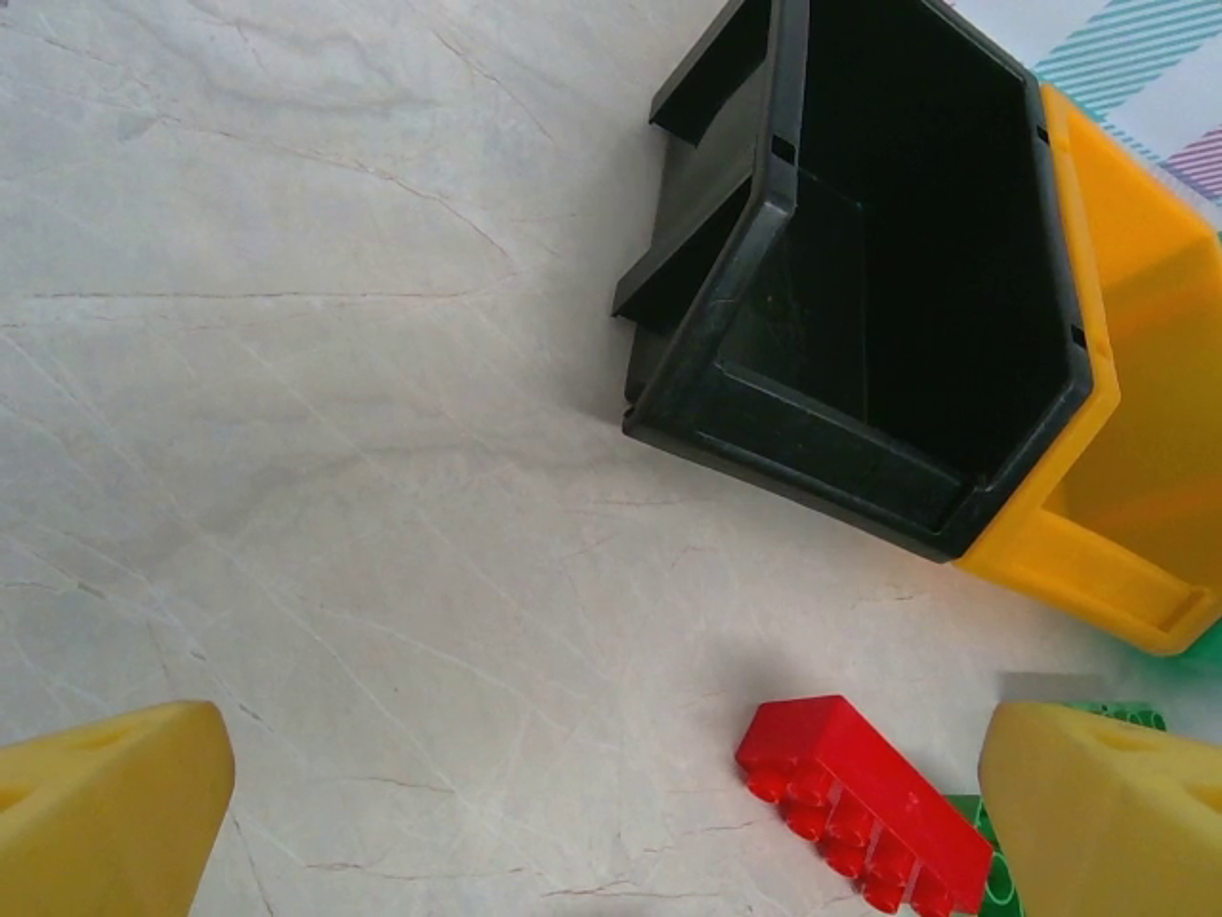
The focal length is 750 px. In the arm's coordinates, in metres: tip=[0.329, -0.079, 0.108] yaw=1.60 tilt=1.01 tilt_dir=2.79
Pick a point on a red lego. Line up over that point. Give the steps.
Red lego: pixel (888, 831)
Spot straight below the gripper: (400, 778)
Gap right in the picture ≈ 0.118 m
Gap up in the picture ≈ -0.012 m
Picture right, in the arm's axes = (cos(yaw), sin(yaw)) = (cos(1.60), sin(1.60)) = (-0.029, 1.000)
Picture up, in the arm's axes = (-sin(yaw), cos(yaw)) = (-1.000, -0.029)
Move = gap right × picture right + gap up × picture up = 0.118 × (-0.029, 1.000) + (-0.012) × (-1.000, -0.029) = (0.009, 0.118) m
Target = tip + move = (0.329, -0.079) + (0.009, 0.118) = (0.338, 0.039) m
Length of the move = √(0.009² + 0.118²) = 0.118 m
Lined up before the move (within 0.02 m)? 0.118 ≥ 0.02, so no
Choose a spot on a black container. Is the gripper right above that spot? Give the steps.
Black container: pixel (850, 300)
Spot straight below the gripper: (400, 778)
Gap right in the picture ≈ 0.158 m
Gap up in the picture ≈ 0.176 m
Picture right, in the arm's axes = (cos(yaw), sin(yaw)) = (cos(1.60), sin(1.60)) = (-0.029, 1.000)
Picture up, in the arm's axes = (-sin(yaw), cos(yaw)) = (-1.000, -0.029)
Move = gap right × picture right + gap up × picture up = 0.158 × (-0.029, 1.000) + 0.176 × (-1.000, -0.029) = (-0.181, 0.153) m
Target = tip + move = (0.329, -0.079) + (-0.181, 0.153) = (0.148, 0.074) m
Length of the move = √((-0.181)² + 0.153²) = 0.237 m
Lined up (within 0.02 m)? 0.237 ≥ 0.02, so no
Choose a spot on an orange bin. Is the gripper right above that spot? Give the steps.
Orange bin: pixel (1114, 572)
Spot straight below the gripper: (400, 778)
Gap right in the picture ≈ 0.225 m
Gap up in the picture ≈ 0.064 m
Picture right, in the arm's axes = (cos(yaw), sin(yaw)) = (cos(1.60), sin(1.60)) = (-0.029, 1.000)
Picture up, in the arm's axes = (-sin(yaw), cos(yaw)) = (-1.000, -0.029)
Move = gap right × picture right + gap up × picture up = 0.225 × (-0.029, 1.000) + 0.064 × (-1.000, -0.029) = (-0.071, 0.223) m
Target = tip + move = (0.329, -0.079) + (-0.071, 0.223) = (0.258, 0.144) m
Length of the move = √((-0.071)² + 0.223²) = 0.234 m
Lined up (within 0.02 m)? 0.234 ≥ 0.02, so no
